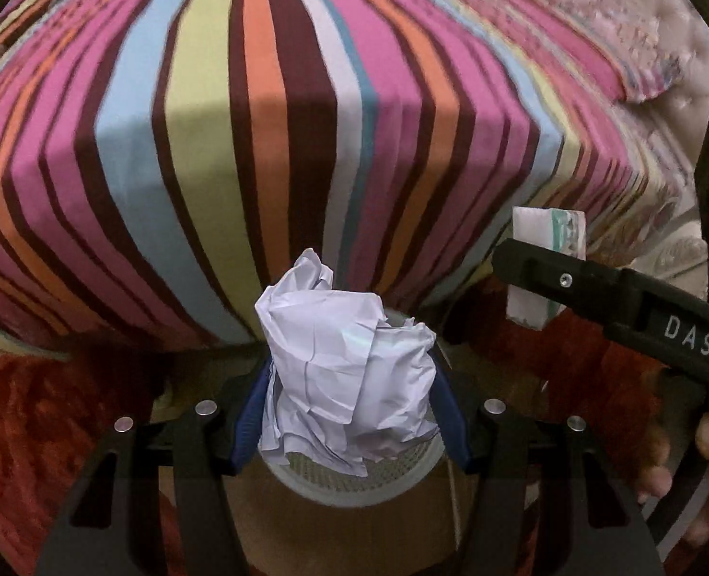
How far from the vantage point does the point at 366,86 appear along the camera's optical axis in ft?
0.384

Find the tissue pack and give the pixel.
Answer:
[533,225]

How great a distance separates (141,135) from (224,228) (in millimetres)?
76

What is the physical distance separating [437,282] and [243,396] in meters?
0.299

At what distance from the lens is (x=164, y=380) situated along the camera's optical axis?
438 mm

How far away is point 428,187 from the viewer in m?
0.178

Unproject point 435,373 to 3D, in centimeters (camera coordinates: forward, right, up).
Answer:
(9.4, 2.8, -2.9)

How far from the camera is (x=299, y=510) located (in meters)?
0.440

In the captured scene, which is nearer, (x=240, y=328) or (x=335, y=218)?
(x=335, y=218)

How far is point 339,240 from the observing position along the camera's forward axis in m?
0.204

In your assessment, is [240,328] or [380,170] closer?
[380,170]

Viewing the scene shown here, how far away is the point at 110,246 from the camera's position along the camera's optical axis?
0.132 meters

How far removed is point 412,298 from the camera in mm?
384

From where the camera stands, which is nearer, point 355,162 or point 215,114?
point 215,114

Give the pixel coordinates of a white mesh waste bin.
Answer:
(350, 489)

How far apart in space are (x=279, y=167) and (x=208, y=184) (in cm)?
3.7

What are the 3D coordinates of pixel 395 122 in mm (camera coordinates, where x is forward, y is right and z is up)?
(132, 21, 84)

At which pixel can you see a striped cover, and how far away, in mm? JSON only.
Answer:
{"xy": [278, 135], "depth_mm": 120}

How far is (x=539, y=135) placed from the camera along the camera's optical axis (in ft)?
0.527

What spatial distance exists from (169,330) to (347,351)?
25.3cm
